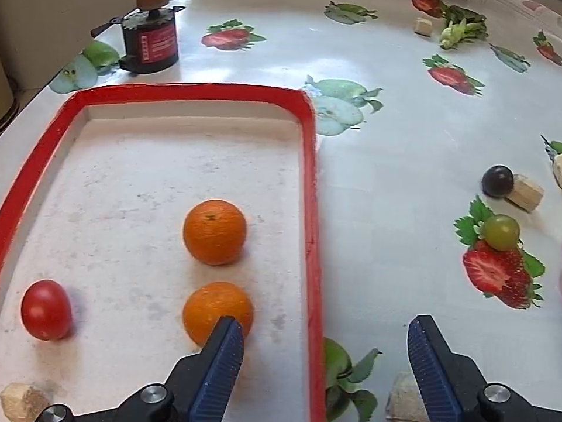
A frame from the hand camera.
If someone who confuses left with right were asked to point at the object on the left here, which would they point at, the tomato at x=45, y=304 or the red fruit at x=496, y=272?
1. the tomato 2. the red fruit
2

Suppose the planner mirrors the frame horizontally. Which side, right or left, holds the red fruit at x=496, y=272?
1. right 2. left
2

If the tomato at x=45, y=304 had been mistakenly moved to exactly where the small orange at x=214, y=225 is, which way would it need to go back in the image, left or right?
1. left 2. right
1

If the tomato at x=45, y=304 and the red fruit at x=496, y=272 were slid sideways until both sat on one line of sight from the camera, which would block the view of the other, the tomato at x=45, y=304 or the red fruit at x=496, y=272?
1. the tomato 2. the red fruit
1

